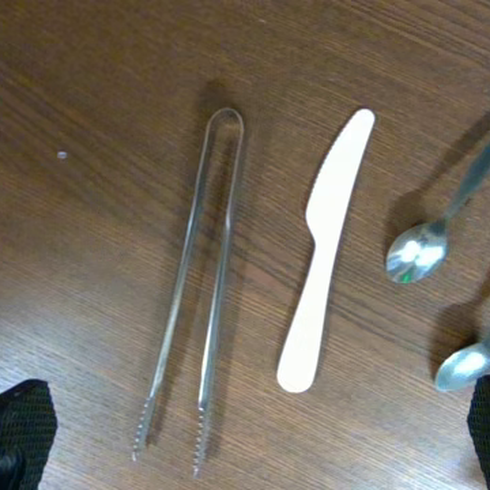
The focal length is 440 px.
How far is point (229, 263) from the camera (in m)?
0.274
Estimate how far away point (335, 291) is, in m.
0.271
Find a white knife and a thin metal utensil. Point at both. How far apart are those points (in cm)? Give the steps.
White knife: pixel (335, 181), depth ≈ 26.0 cm
Thin metal utensil: pixel (226, 113), depth ≈ 26.4 cm
Offset across the image ≈ 7.6 cm
Depth offset = 26.4 - 26.0 = 0.4 cm
Distance = √(offset across the image² + depth offset²) = √(7.6² + 0.4²) = 7.6 cm
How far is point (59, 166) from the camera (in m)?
0.276
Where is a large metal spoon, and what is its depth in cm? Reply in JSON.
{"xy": [419, 247], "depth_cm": 25.1}
